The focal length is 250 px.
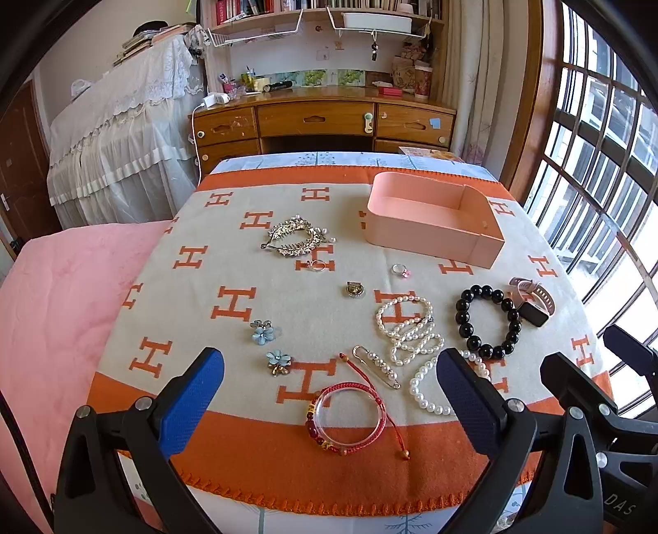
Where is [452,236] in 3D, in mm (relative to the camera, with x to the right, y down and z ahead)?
(146, -50, 269)

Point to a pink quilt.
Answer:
(54, 312)

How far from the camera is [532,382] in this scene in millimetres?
180

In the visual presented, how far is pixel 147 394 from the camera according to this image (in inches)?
7.32

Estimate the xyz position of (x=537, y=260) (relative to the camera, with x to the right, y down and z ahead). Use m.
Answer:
(0.326, -0.029, 0.293)

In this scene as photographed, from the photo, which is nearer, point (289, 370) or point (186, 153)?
point (289, 370)

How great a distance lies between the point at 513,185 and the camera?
0.709 metres

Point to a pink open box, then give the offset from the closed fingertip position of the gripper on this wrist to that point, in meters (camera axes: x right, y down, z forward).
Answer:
(432, 230), offset (0.122, -0.091, 0.141)

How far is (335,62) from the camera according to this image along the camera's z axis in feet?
3.428

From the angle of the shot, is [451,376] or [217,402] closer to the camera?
[451,376]

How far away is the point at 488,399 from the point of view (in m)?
0.067

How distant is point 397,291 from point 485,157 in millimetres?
996

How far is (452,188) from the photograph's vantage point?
343 millimetres

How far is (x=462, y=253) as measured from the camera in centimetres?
28.1

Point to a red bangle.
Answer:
(350, 423)

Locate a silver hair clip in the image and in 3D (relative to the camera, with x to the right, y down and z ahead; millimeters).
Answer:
[294, 240], at (-42, -49, 322)

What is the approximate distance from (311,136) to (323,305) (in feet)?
3.194

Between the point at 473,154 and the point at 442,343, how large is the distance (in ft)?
3.380

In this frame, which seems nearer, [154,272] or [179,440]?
[179,440]

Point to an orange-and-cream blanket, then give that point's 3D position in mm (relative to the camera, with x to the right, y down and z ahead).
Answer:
[247,263], at (-98, -19, 298)

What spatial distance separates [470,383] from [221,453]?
194mm

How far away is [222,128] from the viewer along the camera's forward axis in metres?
0.911
